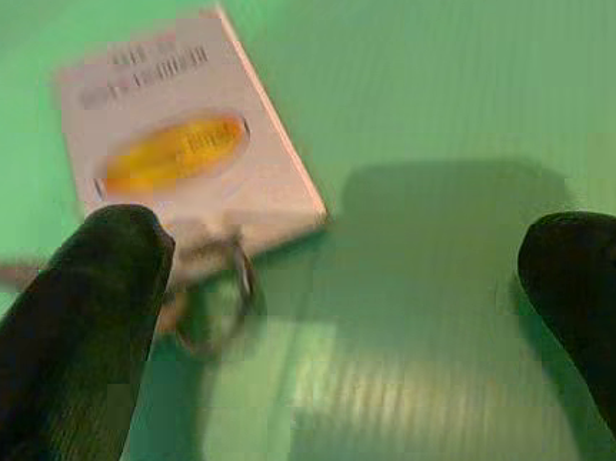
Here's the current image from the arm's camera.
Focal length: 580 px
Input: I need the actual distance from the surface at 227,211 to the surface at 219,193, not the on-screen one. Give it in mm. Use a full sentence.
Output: The segment joining the surface at 227,211 and the surface at 219,193 has a length of 5 millimetres.
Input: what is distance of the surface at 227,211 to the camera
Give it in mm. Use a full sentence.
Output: In camera coordinates, the surface at 227,211 has a depth of 117 millimetres.
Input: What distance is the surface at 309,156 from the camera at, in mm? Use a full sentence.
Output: The surface at 309,156 appears at a camera distance of 128 millimetres.
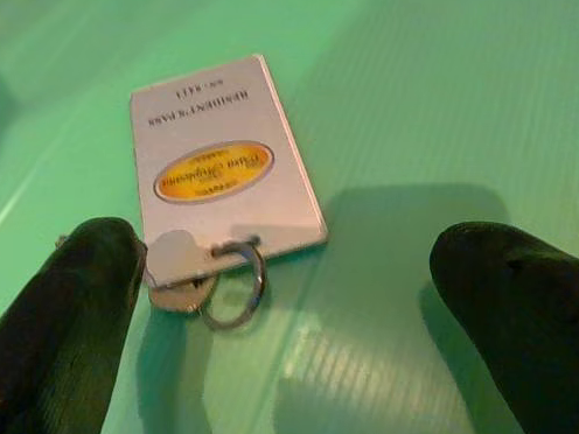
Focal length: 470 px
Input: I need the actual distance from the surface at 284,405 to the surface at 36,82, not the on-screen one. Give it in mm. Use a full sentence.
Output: The segment joining the surface at 284,405 and the surface at 36,82 has a length of 147 millimetres.
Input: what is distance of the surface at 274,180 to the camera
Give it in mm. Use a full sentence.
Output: In camera coordinates, the surface at 274,180 has a depth of 129 millimetres.
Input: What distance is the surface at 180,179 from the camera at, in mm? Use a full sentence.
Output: The surface at 180,179 appears at a camera distance of 134 millimetres.
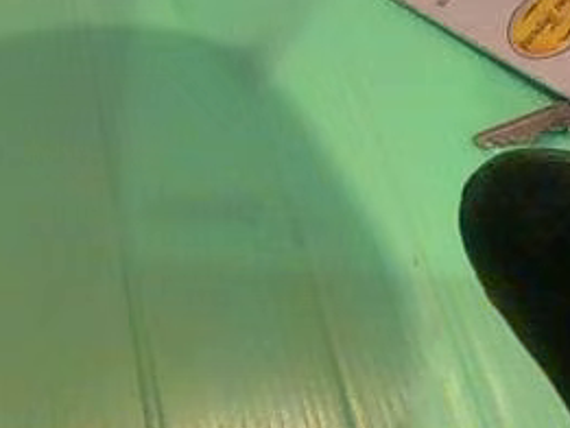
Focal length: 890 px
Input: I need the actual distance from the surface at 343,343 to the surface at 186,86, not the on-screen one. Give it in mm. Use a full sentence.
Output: The segment joining the surface at 343,343 and the surface at 186,86 has a length of 88 millimetres.
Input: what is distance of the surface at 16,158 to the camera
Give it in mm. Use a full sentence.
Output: In camera coordinates, the surface at 16,158 has a depth of 244 millimetres.
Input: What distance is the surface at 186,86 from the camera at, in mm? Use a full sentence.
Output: The surface at 186,86 appears at a camera distance of 260 millimetres.
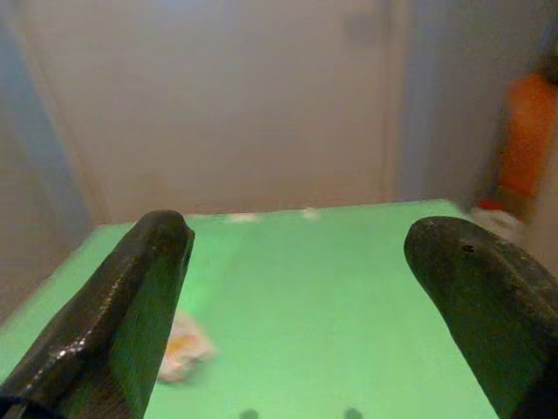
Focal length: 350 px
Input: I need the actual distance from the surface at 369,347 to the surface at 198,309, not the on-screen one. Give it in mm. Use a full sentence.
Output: The segment joining the surface at 369,347 and the surface at 198,309 has a length of 181 millimetres.
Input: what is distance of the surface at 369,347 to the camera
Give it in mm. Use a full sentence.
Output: In camera coordinates, the surface at 369,347 has a depth of 309 millimetres.
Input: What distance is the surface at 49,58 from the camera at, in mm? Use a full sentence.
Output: The surface at 49,58 appears at a camera distance of 827 millimetres.
